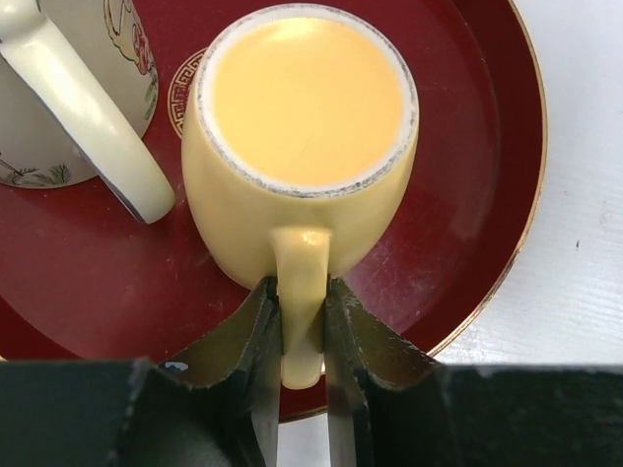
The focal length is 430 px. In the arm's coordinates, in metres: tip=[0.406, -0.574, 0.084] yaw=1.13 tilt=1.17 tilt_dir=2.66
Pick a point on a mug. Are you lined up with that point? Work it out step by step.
Mug: at (23, 78)
Where the gripper would land if it went straight down: (308, 286)
Error right in the picture ~ -0.081 m
Error up in the picture ~ 0.047 m
Picture right, in the arm's axes = (cos(yaw), sin(yaw)) = (cos(1.13), sin(1.13)) = (0.427, 0.904)
Picture up, in the arm's axes = (-sin(yaw), cos(yaw)) = (-0.904, 0.427)
Move = error right * picture right + error up * picture up = -0.081 * (0.427, 0.904) + 0.047 * (-0.904, 0.427) = (-0.077, -0.053) m
Goal = tip + move = (0.406, -0.574) + (-0.077, -0.053) = (0.329, -0.627) m
Distance to move = sqrt((-0.077)**2 + (-0.053)**2) = 0.093 m
Lined up (within 0.02 m)? 0.093 >= 0.02, so no
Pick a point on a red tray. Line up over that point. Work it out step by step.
Red tray: at (55, 280)
Where the gripper would land if it went straight down: (308, 286)
Error right in the picture ~ -0.109 m
Error up in the picture ~ 0.009 m
Picture right, in the arm's axes = (cos(yaw), sin(yaw)) = (cos(1.13), sin(1.13)) = (0.427, 0.904)
Picture up, in the arm's axes = (-sin(yaw), cos(yaw)) = (-0.904, 0.427)
Move = error right * picture right + error up * picture up = -0.109 * (0.427, 0.904) + 0.009 * (-0.904, 0.427) = (-0.055, -0.095) m
Goal = tip + move = (0.406, -0.574) + (-0.055, -0.095) = (0.351, -0.669) m
Distance to move = sqrt((-0.055)**2 + (-0.095)**2) = 0.110 m
Lined up already (within 0.02 m)? 0.110 >= 0.02, so no
